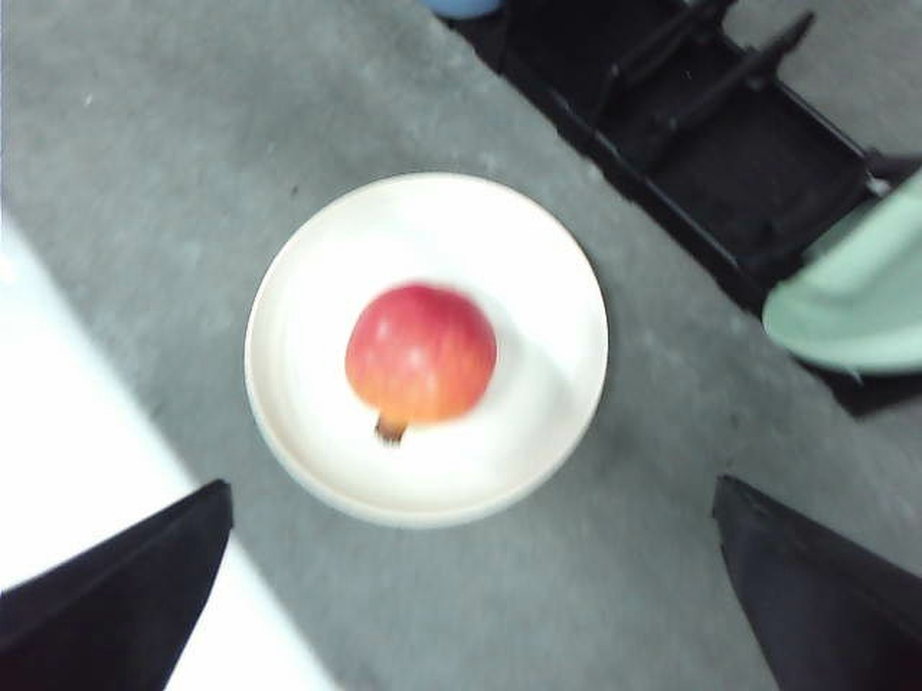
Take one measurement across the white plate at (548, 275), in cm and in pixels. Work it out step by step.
Physical span ≈ 20.1 cm
Opposite edges: (249, 321), (604, 380)
Apparent span = √((604 − 249)² + (380 − 321)²) = 360 px
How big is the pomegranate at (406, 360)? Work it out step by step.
Physical span ≈ 7.9 cm
Opposite edges: (349, 381), (494, 328)
Apparent span = √((494 − 349)² + (381 − 328)²) = 154 px
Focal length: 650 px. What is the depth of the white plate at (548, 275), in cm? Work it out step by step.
Depth = focal length × physical span ÷ apparent span = 650 × 20.1 ÷ 360 = 36.3 cm
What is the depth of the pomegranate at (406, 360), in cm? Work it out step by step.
Depth = focal length × physical span ÷ apparent span = 650 × 7.9 ÷ 154 = 33.3 cm
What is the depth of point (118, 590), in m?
0.087
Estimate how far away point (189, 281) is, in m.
0.407
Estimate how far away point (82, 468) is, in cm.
37.9
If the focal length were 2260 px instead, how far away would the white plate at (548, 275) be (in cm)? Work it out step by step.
Depth = focal length × physical span ÷ apparent span = 2260 × 20.1 ÷ 360 = 126.2 cm
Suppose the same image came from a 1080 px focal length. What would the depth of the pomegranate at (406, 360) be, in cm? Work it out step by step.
Depth = focal length × physical span ÷ apparent span = 1080 × 7.9 ÷ 154 = 55.4 cm
